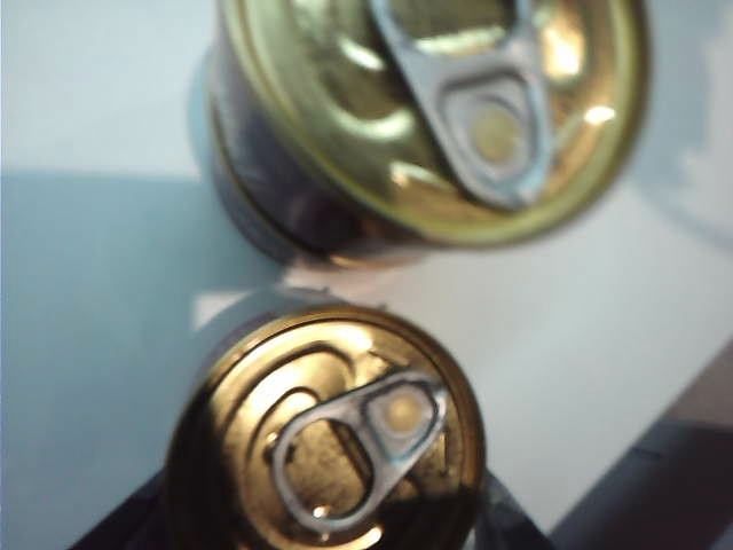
depth separation point (593,72) to point (132,293): 5 cm.
less depth (point (401,305) vs point (111,519)): Point (111,519).
point (479,352) z distance from camera: 14 cm.
estimated depth of point (203,236): 12 cm.
measured distance point (212,201) to point (479,352): 8 cm.
point (212,201) z-depth: 12 cm.
d(point (401,305), point (203,236)): 5 cm.
